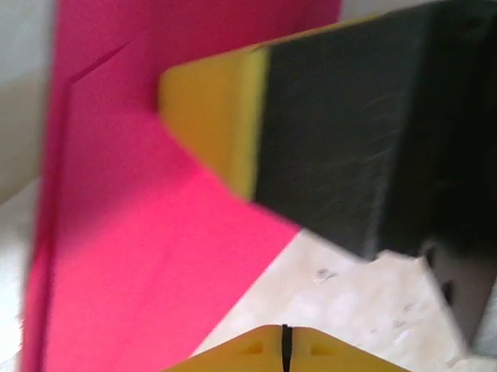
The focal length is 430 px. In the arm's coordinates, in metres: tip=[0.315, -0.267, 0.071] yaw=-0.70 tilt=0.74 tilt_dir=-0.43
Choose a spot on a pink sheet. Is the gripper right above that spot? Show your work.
Pink sheet: at (149, 251)
Where the gripper would land: (166, 263)
Gap right in the picture ≈ -0.005 m
Gap up in the picture ≈ 0.006 m
Picture right, in the arm's axes = (cos(yaw), sin(yaw)) = (cos(-0.70), sin(-0.70)) = (0.765, -0.644)
Picture up, in the arm's axes = (-sin(yaw), cos(yaw)) = (0.644, 0.765)
Move = gap right × picture right + gap up × picture up = -0.005 × (0.765, -0.644) + 0.006 × (0.644, 0.765) = (0.000, 0.008) m
New position = tip + move = (0.315, -0.267) + (0.000, 0.008) = (0.315, -0.259) m
Length of the move = √(0.000² + 0.008²) = 0.008 m
Lined up (within 0.02 m)? 0.008 < 0.02, so yes
